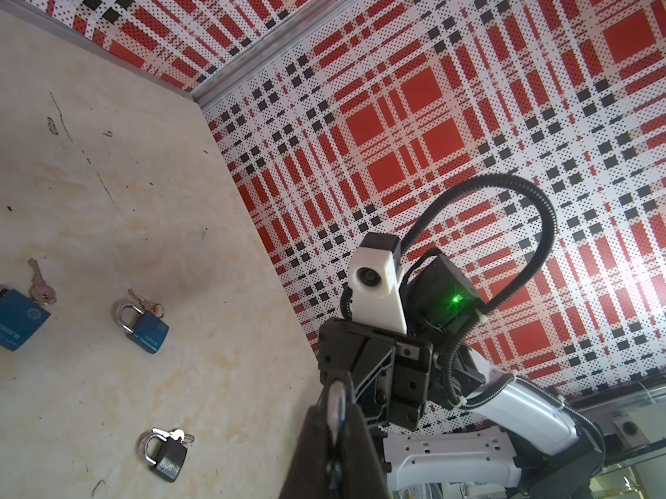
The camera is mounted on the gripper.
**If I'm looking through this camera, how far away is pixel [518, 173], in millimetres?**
658

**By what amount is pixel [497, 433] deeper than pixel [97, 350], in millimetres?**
157

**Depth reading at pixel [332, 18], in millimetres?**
686

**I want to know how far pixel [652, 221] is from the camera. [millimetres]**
622

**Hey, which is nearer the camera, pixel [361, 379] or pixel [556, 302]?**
pixel [361, 379]

